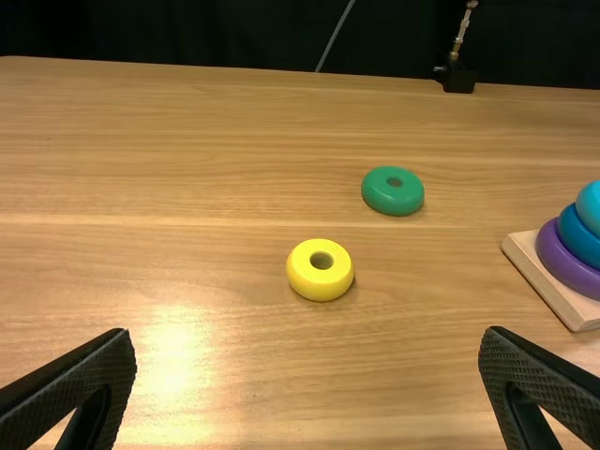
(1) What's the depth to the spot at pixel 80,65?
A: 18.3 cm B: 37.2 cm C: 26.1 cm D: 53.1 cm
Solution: D: 53.1 cm
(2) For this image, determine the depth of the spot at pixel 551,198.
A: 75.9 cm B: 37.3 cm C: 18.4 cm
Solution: B: 37.3 cm
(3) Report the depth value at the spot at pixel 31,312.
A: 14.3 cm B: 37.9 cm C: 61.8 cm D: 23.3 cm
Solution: D: 23.3 cm
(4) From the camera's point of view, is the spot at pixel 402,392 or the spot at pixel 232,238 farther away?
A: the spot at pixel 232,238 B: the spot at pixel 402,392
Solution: A: the spot at pixel 232,238
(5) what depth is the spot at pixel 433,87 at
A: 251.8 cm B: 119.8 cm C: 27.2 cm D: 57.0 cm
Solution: D: 57.0 cm
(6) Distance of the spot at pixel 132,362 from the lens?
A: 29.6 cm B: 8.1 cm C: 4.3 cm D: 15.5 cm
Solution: B: 8.1 cm
